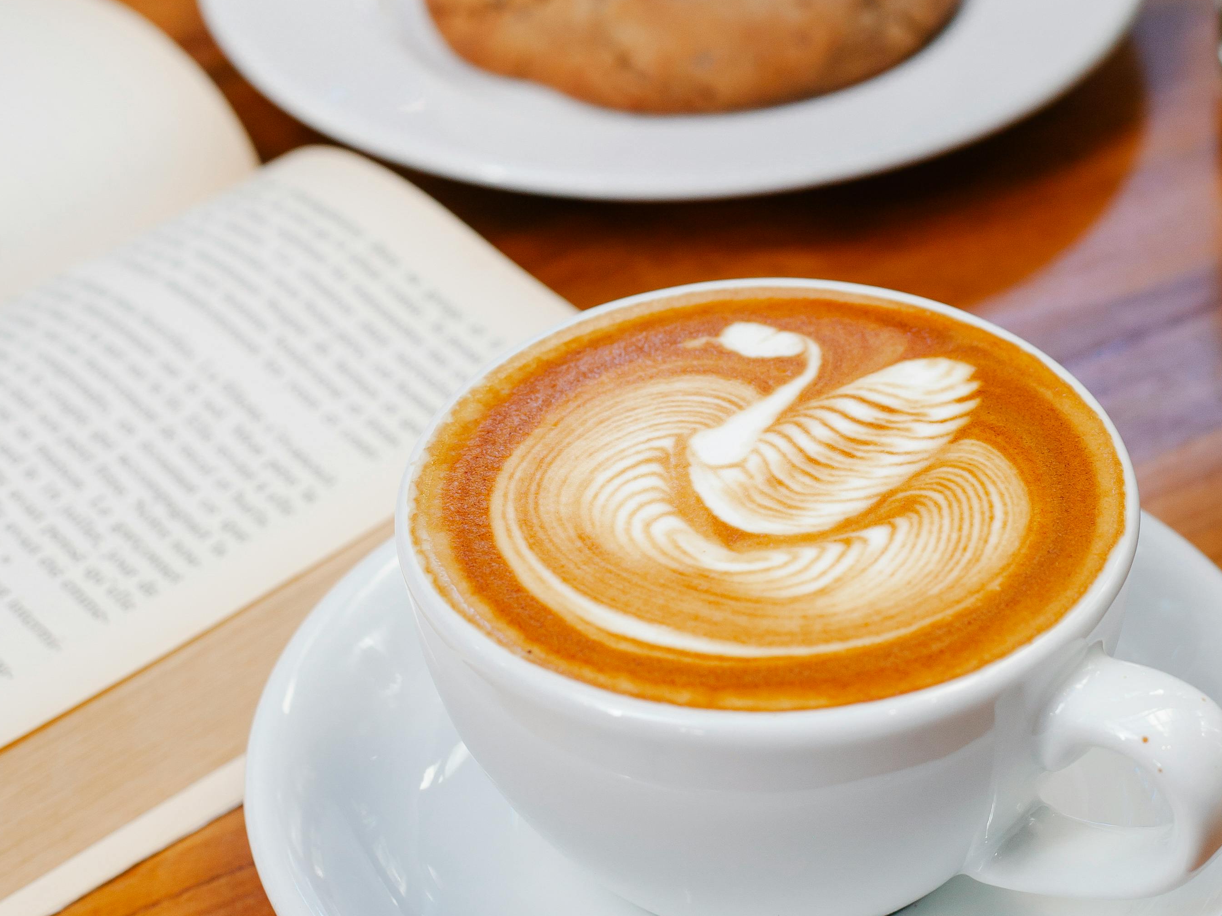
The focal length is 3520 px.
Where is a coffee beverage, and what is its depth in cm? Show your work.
Location: (768, 499)
Edge pixels: (410, 509), (1121, 489)
Apparent size = sqrt((1121 - 410)**2 + (509 - 489)**2) = 711 px
Real size ~ 9.9 cm
Depth = focal length * real size / apparent size = 3520 * 9.9 / 711 = 49.0 cm
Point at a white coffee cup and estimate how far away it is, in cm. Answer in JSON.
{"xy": [842, 760], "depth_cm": 45.6}
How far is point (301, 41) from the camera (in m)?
0.706
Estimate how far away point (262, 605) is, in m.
0.565
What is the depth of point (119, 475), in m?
0.590
